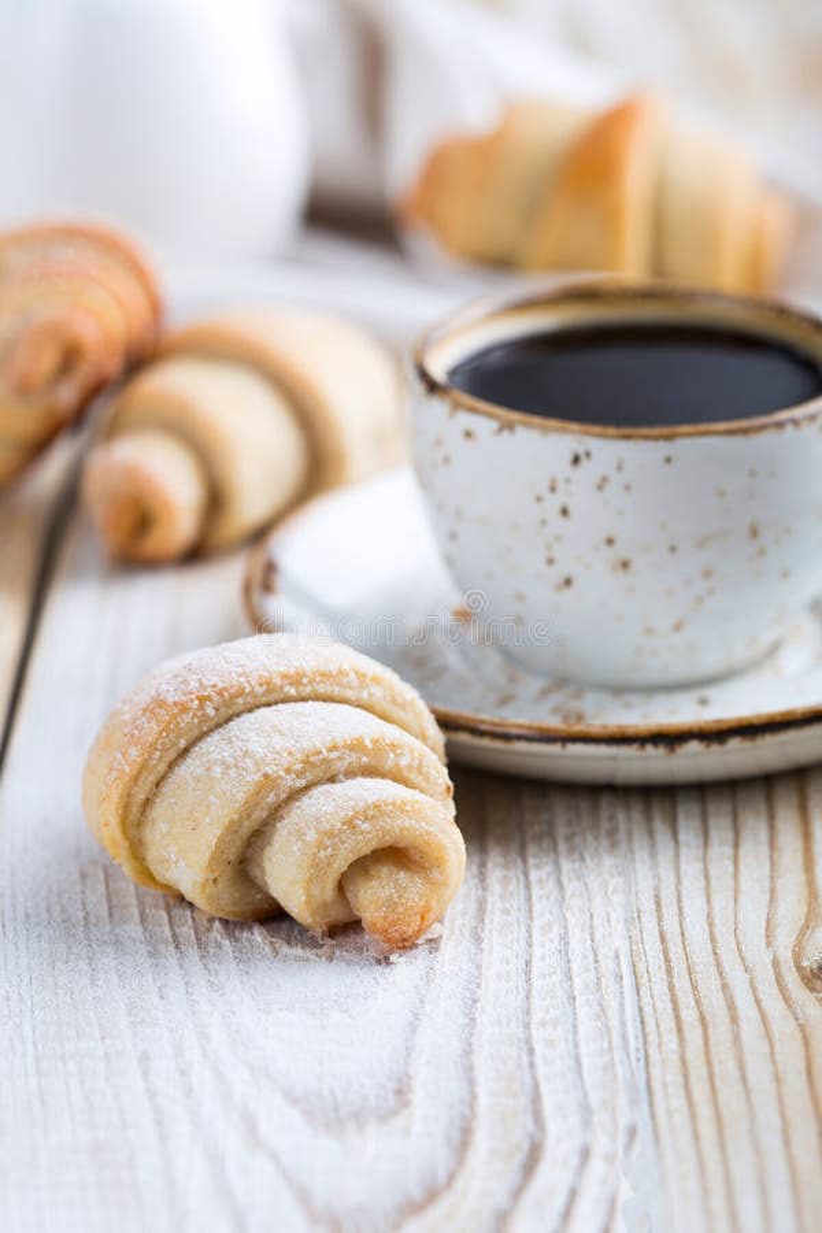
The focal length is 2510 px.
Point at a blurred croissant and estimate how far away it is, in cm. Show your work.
Position in the image: (603, 199)
Opposite edges: (419, 177), (789, 221)
Size in the image = √((789 − 419)² + (221 − 177)²) = 373 px
Actual size ≈ 8.3 cm
Depth = focal length × actual size / size in the image = 2510 × 8.3 / 373 = 55.9 cm
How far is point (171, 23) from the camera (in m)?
0.567
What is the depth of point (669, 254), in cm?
56.0
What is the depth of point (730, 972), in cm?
38.6
